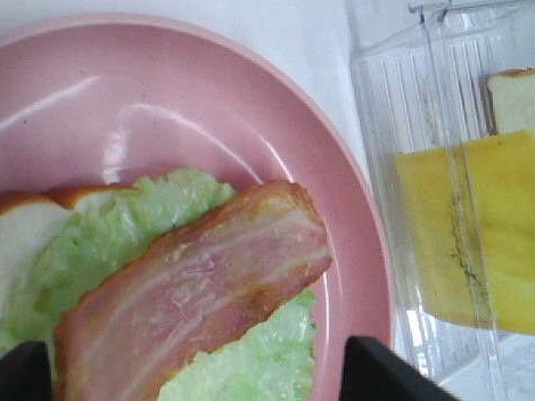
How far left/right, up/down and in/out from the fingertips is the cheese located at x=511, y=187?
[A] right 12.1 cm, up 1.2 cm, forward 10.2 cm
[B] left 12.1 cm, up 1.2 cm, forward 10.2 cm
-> A
